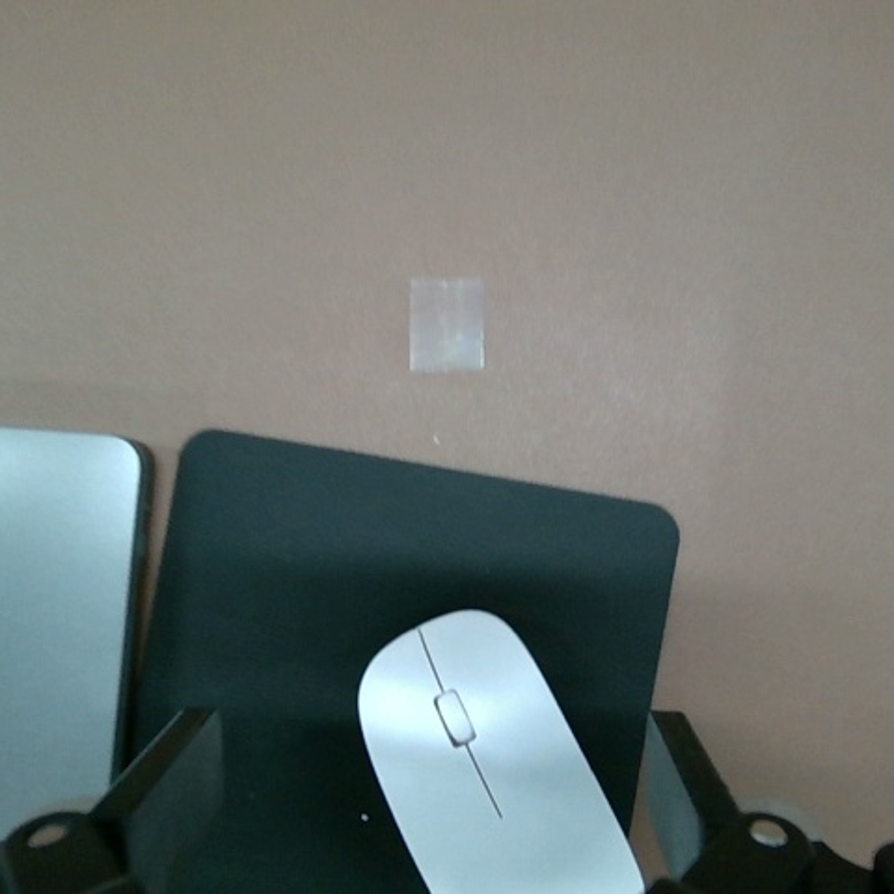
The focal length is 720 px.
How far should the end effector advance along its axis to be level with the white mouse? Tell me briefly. Close to 4.0 cm.
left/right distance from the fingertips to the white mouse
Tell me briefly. 1.4 cm right or so.
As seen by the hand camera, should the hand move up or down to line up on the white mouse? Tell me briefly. That's a move down.
